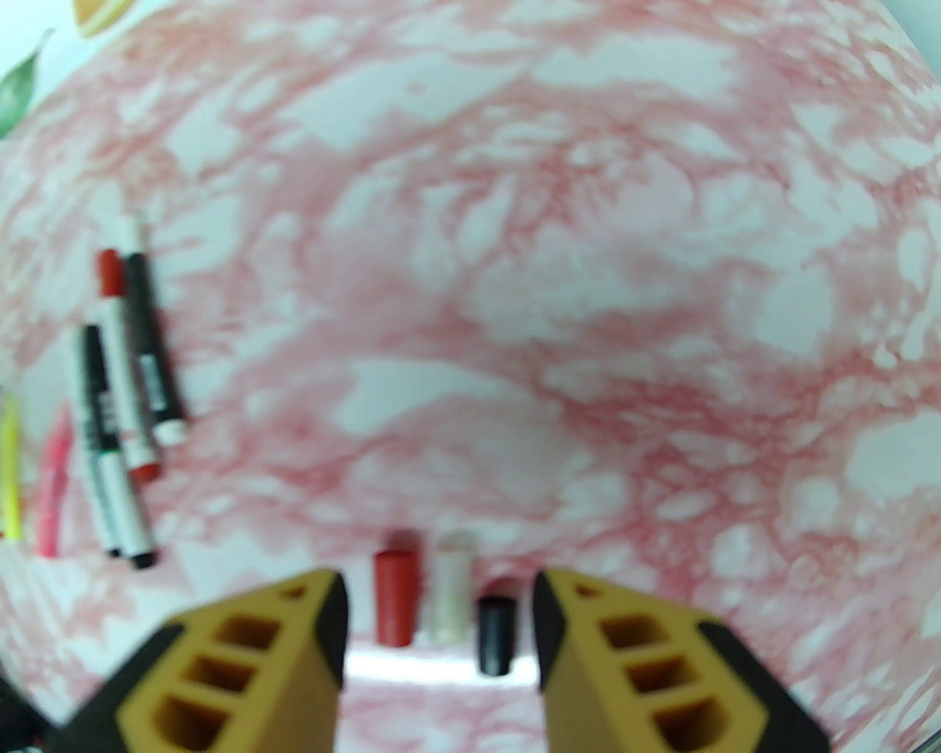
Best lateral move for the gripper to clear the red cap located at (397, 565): right.
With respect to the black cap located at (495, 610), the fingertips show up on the left side of the frame.
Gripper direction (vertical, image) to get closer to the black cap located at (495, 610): down.
